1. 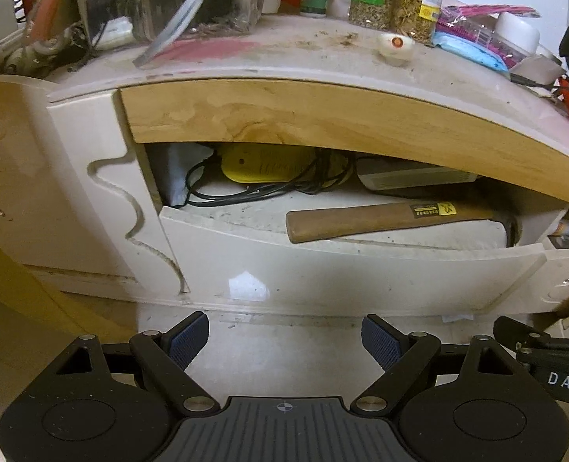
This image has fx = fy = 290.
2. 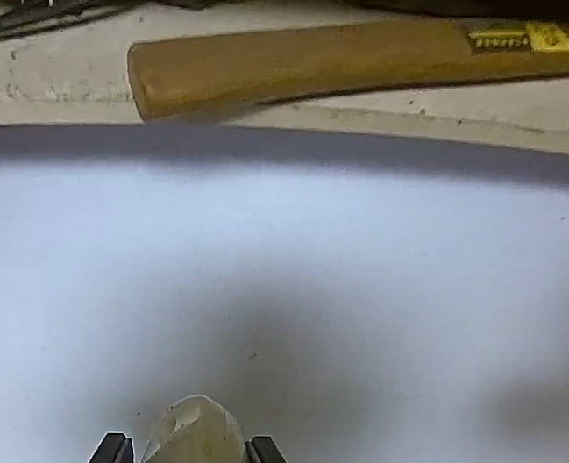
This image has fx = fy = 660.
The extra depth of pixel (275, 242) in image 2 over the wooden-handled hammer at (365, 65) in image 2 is 71 mm.
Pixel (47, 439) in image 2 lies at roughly 230 mm from the camera.
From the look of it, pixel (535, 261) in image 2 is 331 mm from the camera.
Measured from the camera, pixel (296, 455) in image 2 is 247 mm away.
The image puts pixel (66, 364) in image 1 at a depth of 66 mm.
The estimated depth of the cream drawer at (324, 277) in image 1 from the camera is 311 mm.
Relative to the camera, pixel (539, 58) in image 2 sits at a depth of 262 mm.
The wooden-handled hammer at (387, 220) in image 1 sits 279 mm from the camera.
